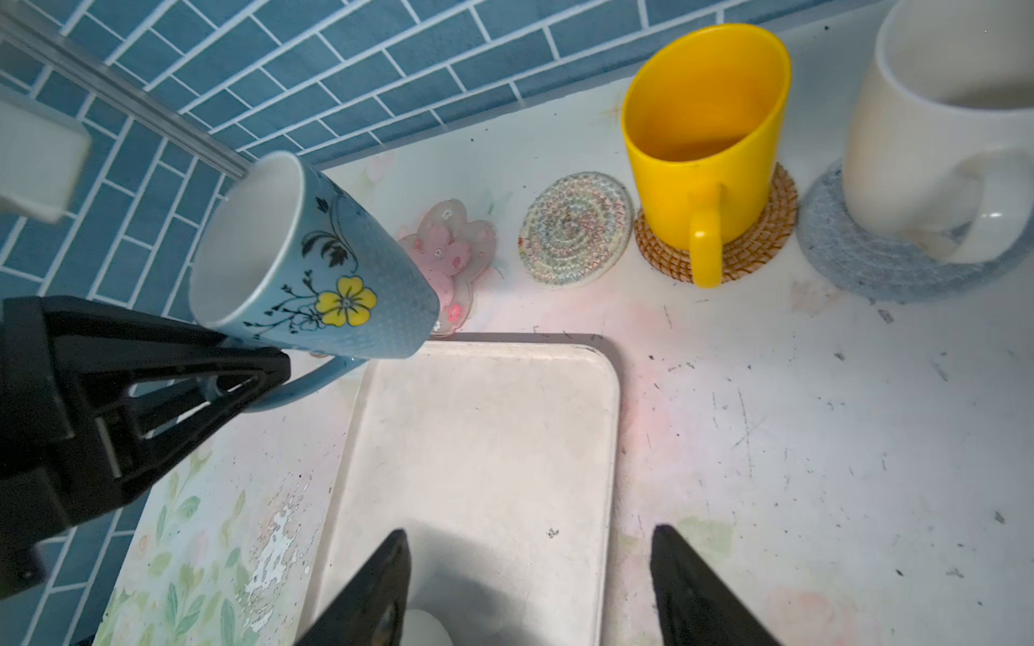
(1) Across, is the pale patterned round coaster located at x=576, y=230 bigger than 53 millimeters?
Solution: Yes.
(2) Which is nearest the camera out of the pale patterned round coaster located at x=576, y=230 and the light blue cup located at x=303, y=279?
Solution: light blue cup
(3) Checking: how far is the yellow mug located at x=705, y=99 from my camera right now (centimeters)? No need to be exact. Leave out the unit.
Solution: 23
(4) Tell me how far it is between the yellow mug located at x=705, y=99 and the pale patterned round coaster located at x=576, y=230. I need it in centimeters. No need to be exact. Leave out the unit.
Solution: 13
